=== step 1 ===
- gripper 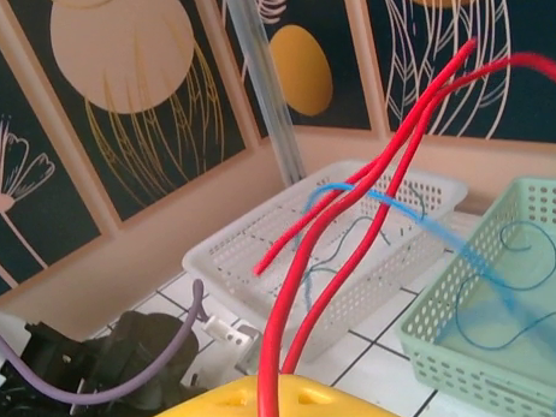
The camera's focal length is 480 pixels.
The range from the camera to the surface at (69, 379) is 39 centimetres.
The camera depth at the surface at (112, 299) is 86 centimetres.
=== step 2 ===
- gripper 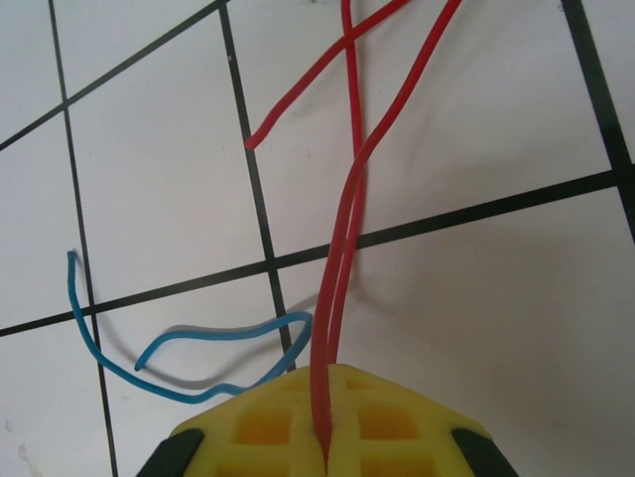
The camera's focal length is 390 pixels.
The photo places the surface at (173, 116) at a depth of 15 centimetres.
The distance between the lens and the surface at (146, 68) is 16 centimetres.
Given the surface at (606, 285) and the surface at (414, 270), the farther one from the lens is the surface at (414, 270).
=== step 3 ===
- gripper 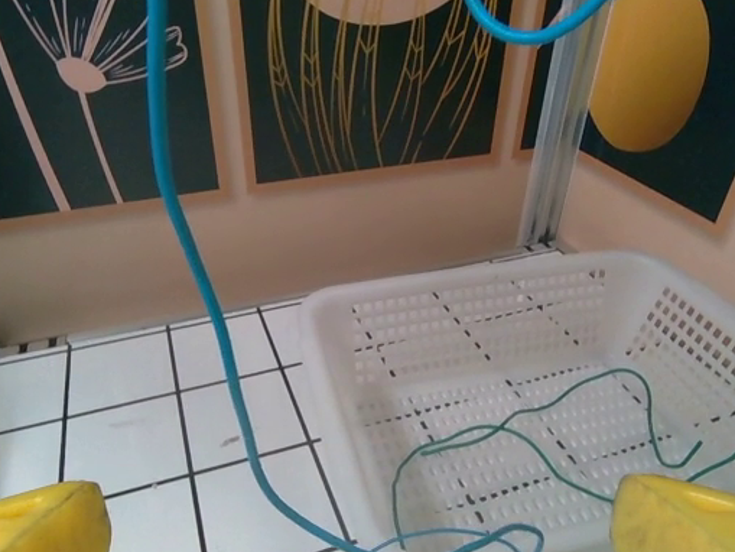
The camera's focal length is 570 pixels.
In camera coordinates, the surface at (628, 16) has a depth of 64 centimetres.
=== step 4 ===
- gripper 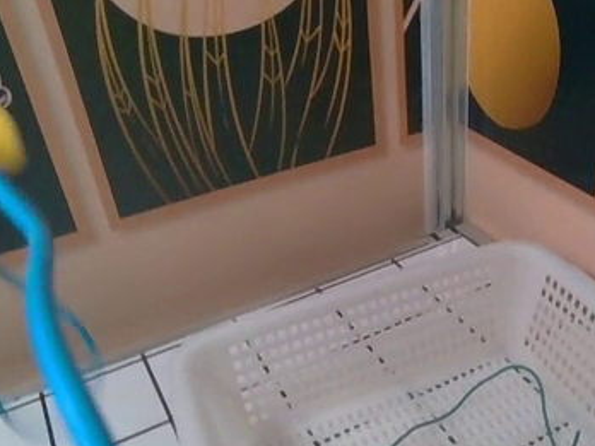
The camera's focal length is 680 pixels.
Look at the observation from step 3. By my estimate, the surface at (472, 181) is 76 centimetres from the camera.
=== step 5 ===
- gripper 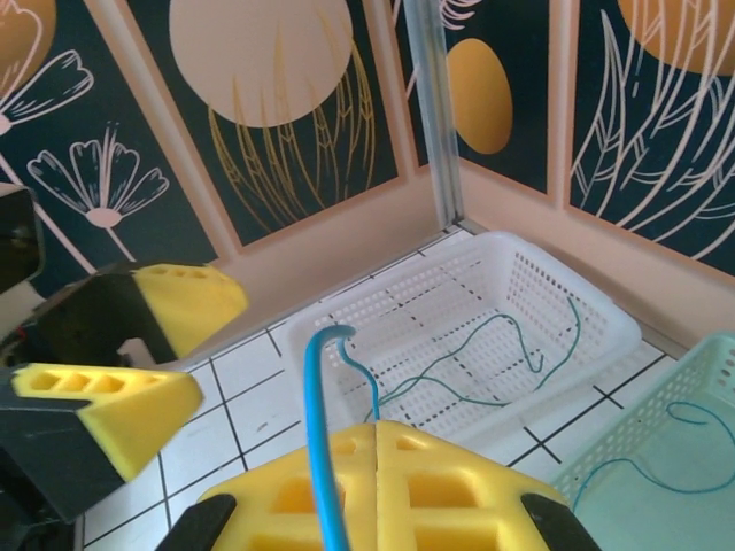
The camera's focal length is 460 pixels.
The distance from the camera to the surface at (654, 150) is 48 centimetres.
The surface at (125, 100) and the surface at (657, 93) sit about 62 centimetres from each other.
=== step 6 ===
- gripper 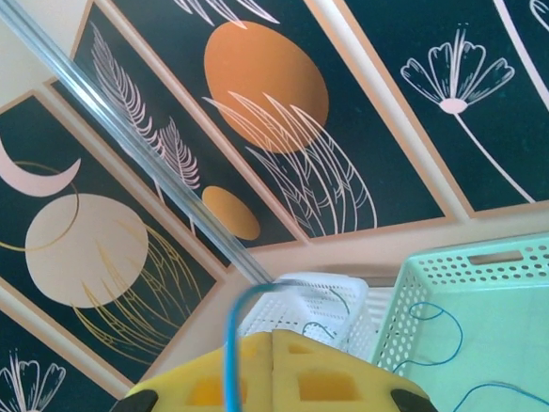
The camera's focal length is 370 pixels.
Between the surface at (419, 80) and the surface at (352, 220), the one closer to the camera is the surface at (419, 80).
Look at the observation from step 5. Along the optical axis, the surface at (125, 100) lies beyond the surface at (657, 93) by 13 centimetres.
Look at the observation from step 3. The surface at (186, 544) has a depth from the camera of 40 centimetres.
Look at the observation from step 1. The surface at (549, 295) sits 57 centimetres from the camera.
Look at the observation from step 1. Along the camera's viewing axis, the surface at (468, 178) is 78 centimetres out.
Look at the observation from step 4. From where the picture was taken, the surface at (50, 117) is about 66 centimetres away.
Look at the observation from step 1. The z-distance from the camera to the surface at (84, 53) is 77 centimetres.
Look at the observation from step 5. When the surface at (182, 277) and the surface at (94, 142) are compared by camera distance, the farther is the surface at (94, 142).
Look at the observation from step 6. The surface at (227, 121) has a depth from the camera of 69 centimetres.
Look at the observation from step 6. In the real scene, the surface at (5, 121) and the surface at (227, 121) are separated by 48 centimetres, point to point.
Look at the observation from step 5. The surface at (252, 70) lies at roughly 64 centimetres from the camera.
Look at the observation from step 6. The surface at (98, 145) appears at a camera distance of 86 centimetres.
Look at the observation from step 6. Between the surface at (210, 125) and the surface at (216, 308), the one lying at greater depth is the surface at (216, 308).
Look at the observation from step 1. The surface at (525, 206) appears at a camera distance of 67 centimetres.
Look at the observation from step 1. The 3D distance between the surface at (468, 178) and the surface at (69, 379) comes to 65 centimetres.
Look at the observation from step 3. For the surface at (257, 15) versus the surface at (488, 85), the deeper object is the surface at (488, 85).
